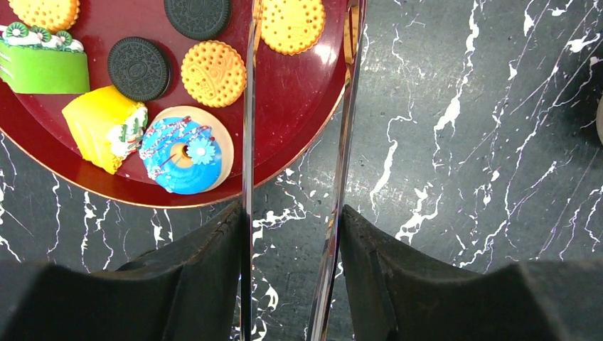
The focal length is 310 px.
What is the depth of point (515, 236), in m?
0.272
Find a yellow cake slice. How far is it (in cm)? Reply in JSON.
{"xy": [105, 117], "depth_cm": 21.2}
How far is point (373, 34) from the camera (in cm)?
22.7
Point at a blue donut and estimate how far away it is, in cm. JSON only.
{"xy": [178, 138], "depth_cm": 22.0}
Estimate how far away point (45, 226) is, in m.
0.291
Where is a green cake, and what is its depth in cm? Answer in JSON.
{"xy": [43, 57], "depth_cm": 20.4}
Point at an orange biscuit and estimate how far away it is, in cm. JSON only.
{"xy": [212, 63], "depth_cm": 22.3}
